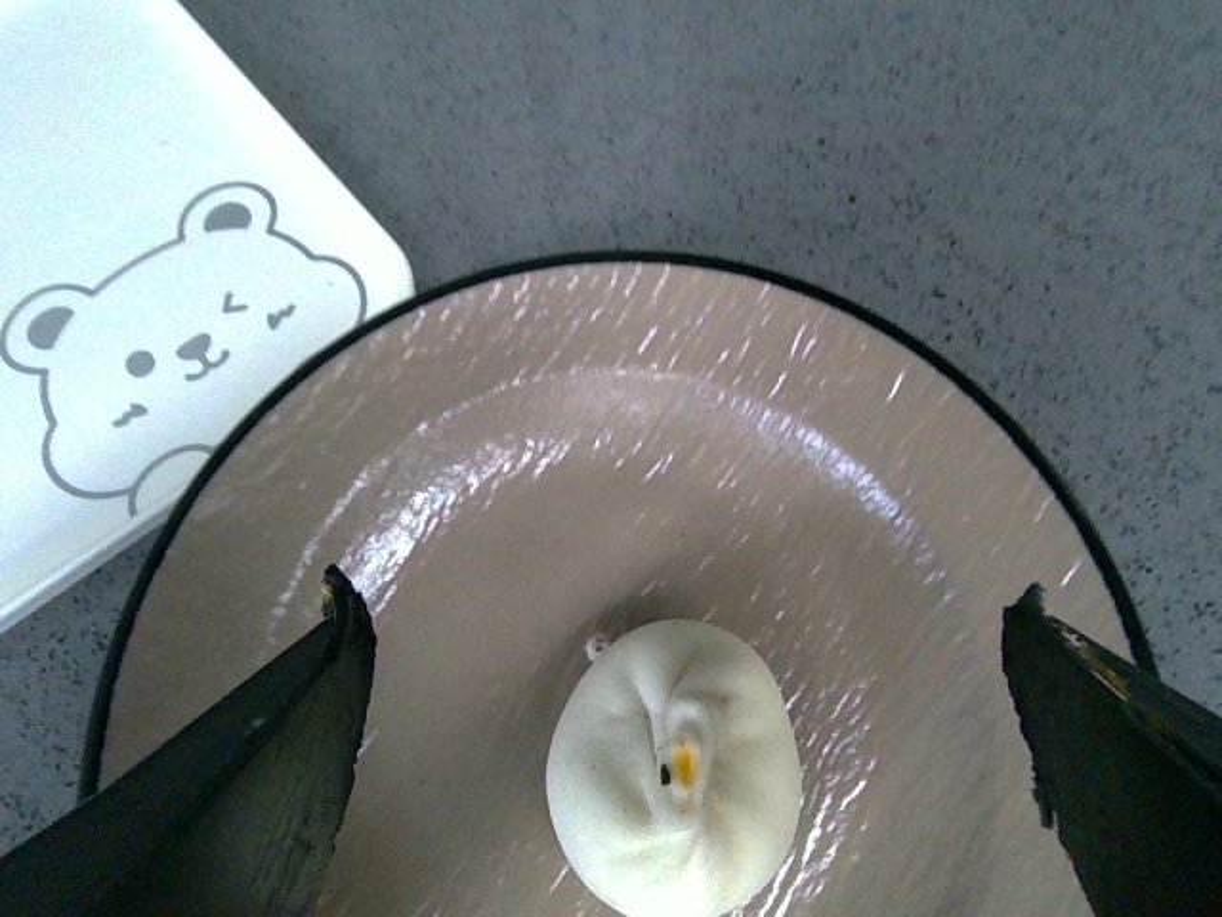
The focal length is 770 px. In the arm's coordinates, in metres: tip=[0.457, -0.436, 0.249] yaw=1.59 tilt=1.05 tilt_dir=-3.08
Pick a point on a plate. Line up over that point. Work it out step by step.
Plate: at (562, 453)
Spot straight below the gripper: (668, 714)
Offset right in the image ~ -0.025 m
Offset up in the image ~ 0.065 m
Image right, in the arm's axes = (cos(yaw), sin(yaw)) = (cos(1.59), sin(1.59)) = (-0.019, 1.000)
Image up, in the arm's axes = (-sin(yaw), cos(yaw)) = (-1.000, -0.019)
Move = offset right * image right + offset up * image up = -0.025 * (-0.019, 1.000) + 0.065 * (-1.000, -0.019) = (-0.065, -0.026) m
Goal = tip + move = (0.457, -0.436) + (-0.065, -0.026) = (0.392, -0.462) m
Distance to move = sqrt((-0.065)**2 + (-0.026)**2) = 0.070 m
Already lined up (within 0.02 m)? 0.070 >= 0.02, so no
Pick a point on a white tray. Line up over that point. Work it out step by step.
White tray: at (188, 253)
Spot straight below the gripper: (668, 714)
Offset right in the image ~ -0.151 m
Offset up in the image ~ 0.149 m
Image right, in the arm's axes = (cos(yaw), sin(yaw)) = (cos(1.59), sin(1.59)) = (-0.019, 1.000)
Image up, in the arm's axes = (-sin(yaw), cos(yaw)) = (-1.000, -0.019)
Move = offset right * image right + offset up * image up = -0.151 * (-0.019, 1.000) + 0.149 * (-1.000, -0.019) = (-0.146, -0.154) m
Goal = tip + move = (0.457, -0.436) + (-0.146, -0.154) = (0.311, -0.590) m
Distance to move = sqrt((-0.146)**2 + (-0.154)**2) = 0.212 m
Already lined up (within 0.02 m)? 0.212 >= 0.02, so no
